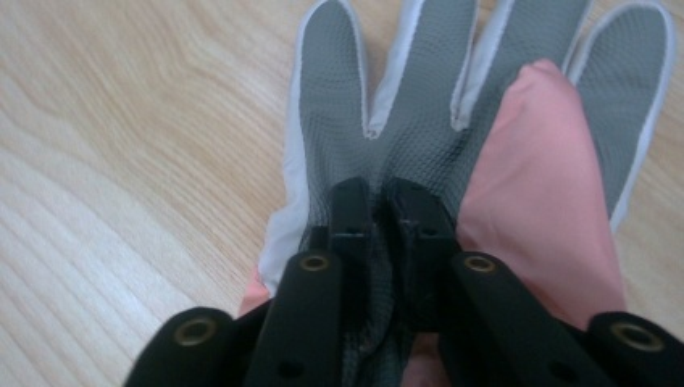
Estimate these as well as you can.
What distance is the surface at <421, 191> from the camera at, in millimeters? 94 mm
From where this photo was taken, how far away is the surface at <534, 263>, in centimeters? 9.3 cm
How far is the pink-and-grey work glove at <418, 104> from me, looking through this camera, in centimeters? 10.7 cm
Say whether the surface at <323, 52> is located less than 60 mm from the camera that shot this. no
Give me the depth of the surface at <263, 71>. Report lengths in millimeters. 136 mm
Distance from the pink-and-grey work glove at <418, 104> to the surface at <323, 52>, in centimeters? 3.2 cm
